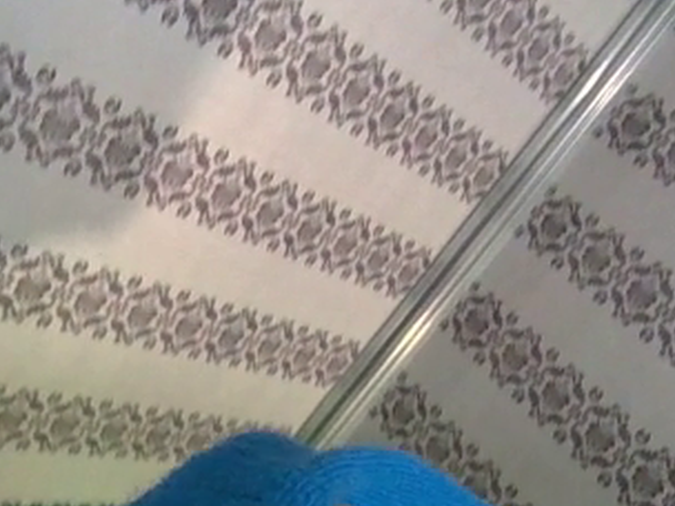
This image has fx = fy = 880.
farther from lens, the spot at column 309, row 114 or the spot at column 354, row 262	the spot at column 354, row 262
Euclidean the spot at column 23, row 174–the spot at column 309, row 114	253 millimetres
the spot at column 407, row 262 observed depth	969 millimetres
